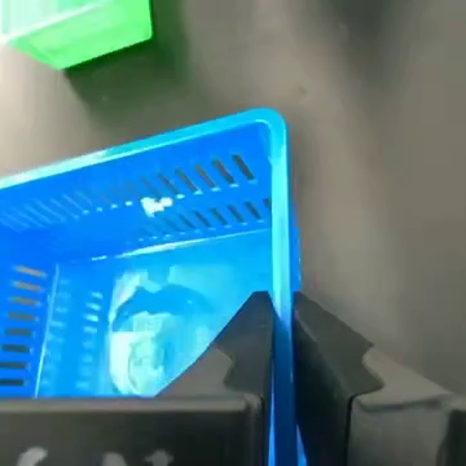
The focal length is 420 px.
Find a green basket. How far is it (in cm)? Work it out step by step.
Pixel: (65, 31)
Opposite edges: (3, 34), (152, 34)
Size in pixels = 152 - 3 = 149 px
Real size ≈ 10.6 cm
Depth = focal length × real size / size in pixels = 420 × 10.6 / 149 = 29.9 cm
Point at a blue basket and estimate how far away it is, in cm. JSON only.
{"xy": [143, 227], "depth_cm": 18.6}
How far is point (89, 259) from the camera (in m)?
0.214
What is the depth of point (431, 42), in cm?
27.1
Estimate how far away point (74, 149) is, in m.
0.321
